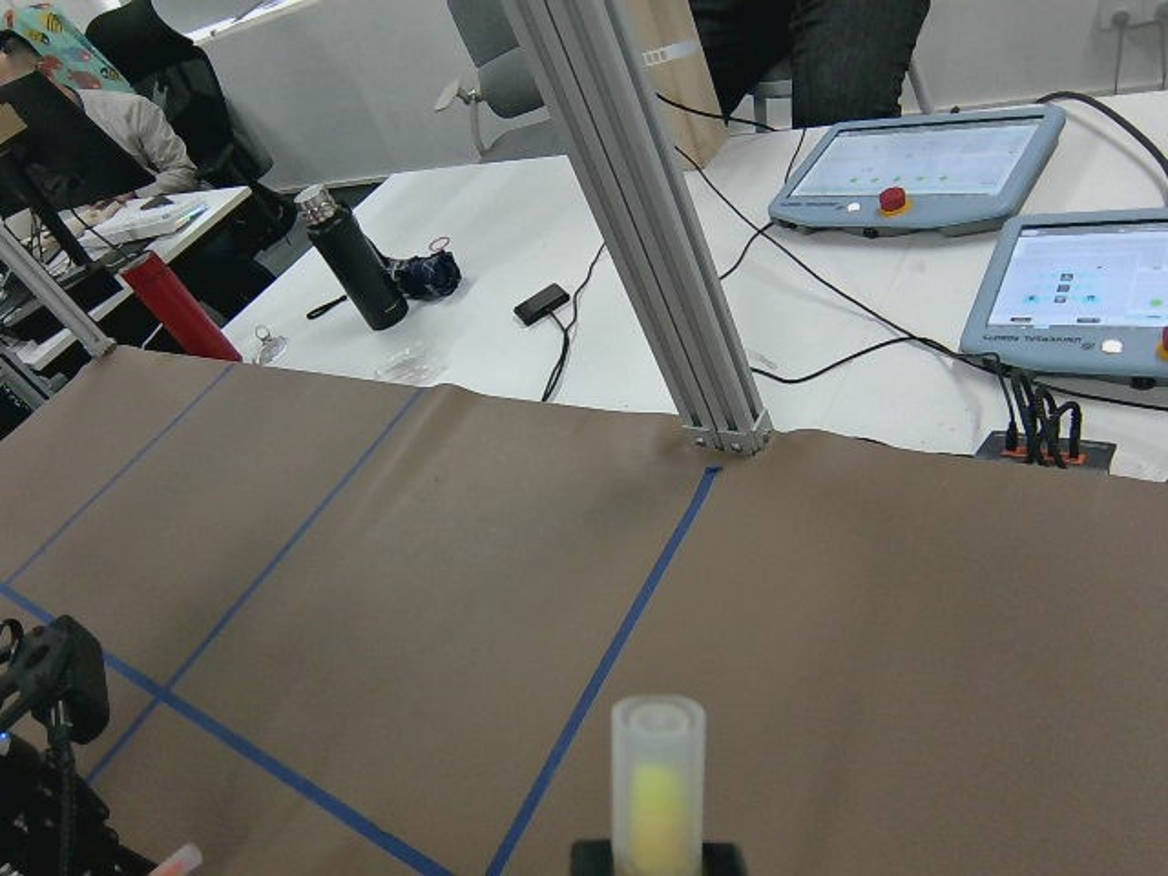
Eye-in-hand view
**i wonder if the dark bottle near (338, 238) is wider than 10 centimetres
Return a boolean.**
false

